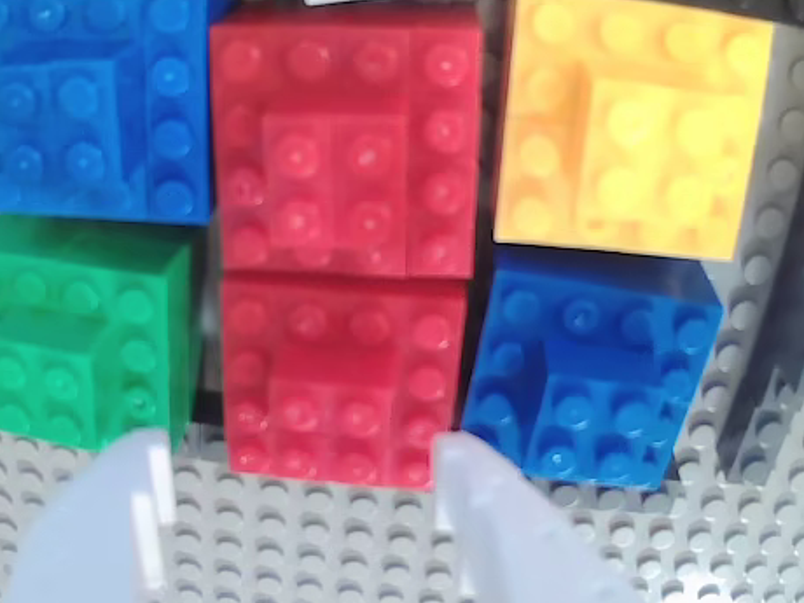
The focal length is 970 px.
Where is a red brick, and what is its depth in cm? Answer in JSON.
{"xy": [339, 376], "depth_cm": 12.1}
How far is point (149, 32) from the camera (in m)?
0.110
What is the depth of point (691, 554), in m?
0.168
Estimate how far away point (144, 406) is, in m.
0.135
